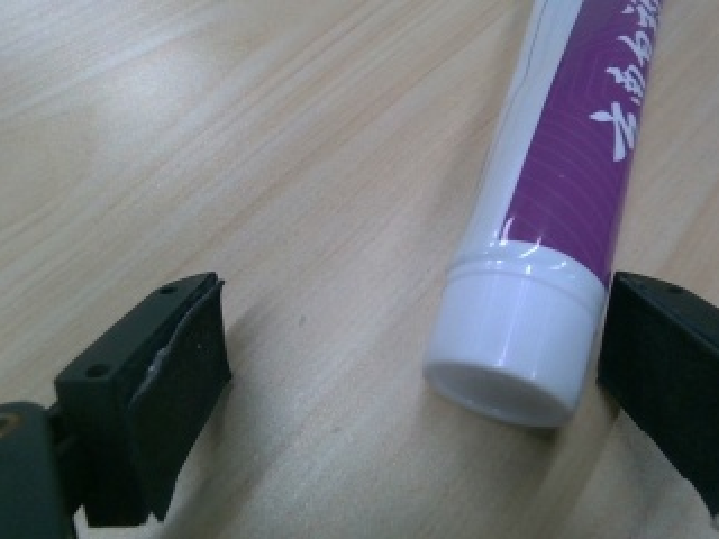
checking depth order, the spot at pixel [194, 391] or the spot at pixel [5, 75] nearer the camera? Format: JSON
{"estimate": "spot at pixel [194, 391]"}

Is the spot at pixel [234, 461] located more distant from the camera compared to the spot at pixel [169, 466]? Format: JSON
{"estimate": true}

Please estimate how far the spot at pixel [234, 461] lies from the spot at pixel [165, 385]. In inches, please. Format: JSON
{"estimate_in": 1.5}

Looking at this photo, what's the depth of the spot at pixel [639, 23] (inches)? Format: JSON
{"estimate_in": 4.4}

Looking at this photo, what's the depth of the spot at pixel [165, 385] (inches)? Format: JSON
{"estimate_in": 2.7}

Compute the depth of the spot at pixel [88, 230] in camera coordinates. In inches, please. Format: JSON
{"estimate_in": 5.0}

Using depth, how far is the spot at pixel [639, 23] from the spot at pixel [88, 230] (inches)? Format: JSON
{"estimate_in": 5.7}

Distance from the spot at pixel [194, 391] to the spot at pixel [169, 466] (inches)? Format: JSON
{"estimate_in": 0.5}

